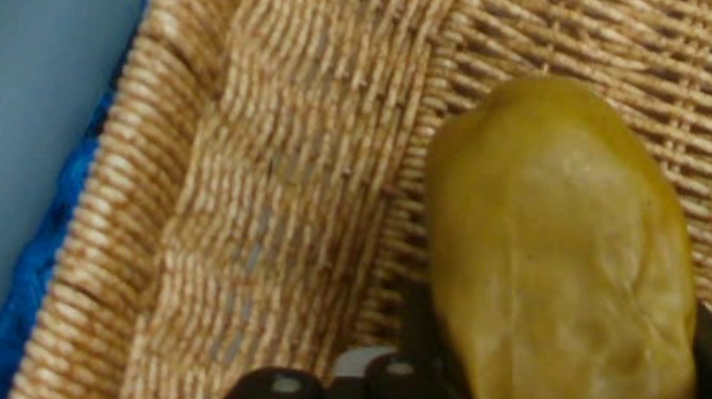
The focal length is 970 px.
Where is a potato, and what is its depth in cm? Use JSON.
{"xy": [564, 282], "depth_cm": 14.7}
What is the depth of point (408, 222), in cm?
22.5
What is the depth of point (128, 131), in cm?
16.7
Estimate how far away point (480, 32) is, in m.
0.235
